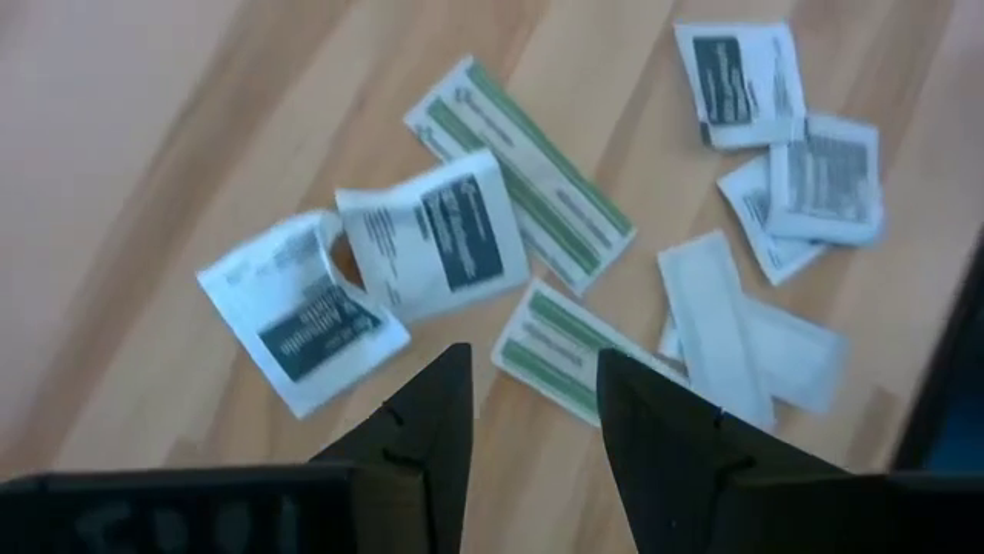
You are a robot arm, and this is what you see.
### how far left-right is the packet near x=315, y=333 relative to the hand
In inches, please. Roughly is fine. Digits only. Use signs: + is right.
-3

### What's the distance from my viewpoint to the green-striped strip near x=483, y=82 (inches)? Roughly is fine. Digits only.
7

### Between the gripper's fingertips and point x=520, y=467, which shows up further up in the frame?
the gripper's fingertips

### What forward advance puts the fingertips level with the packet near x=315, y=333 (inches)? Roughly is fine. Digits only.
2

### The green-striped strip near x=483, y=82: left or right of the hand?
left

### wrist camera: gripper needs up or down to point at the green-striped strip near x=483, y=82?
up

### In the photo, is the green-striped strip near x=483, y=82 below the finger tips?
no

